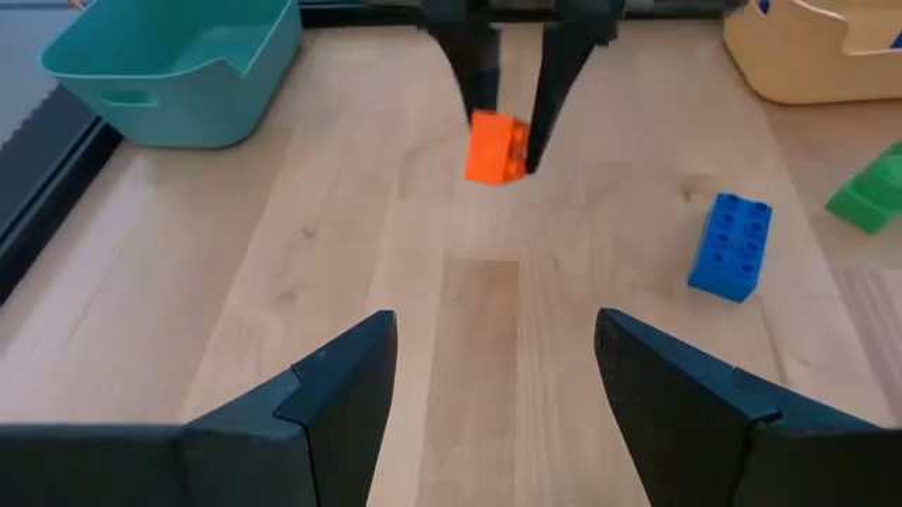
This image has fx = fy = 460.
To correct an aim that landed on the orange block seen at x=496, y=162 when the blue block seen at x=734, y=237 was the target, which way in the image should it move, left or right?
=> right
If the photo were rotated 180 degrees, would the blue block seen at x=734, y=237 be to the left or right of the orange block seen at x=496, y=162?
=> left
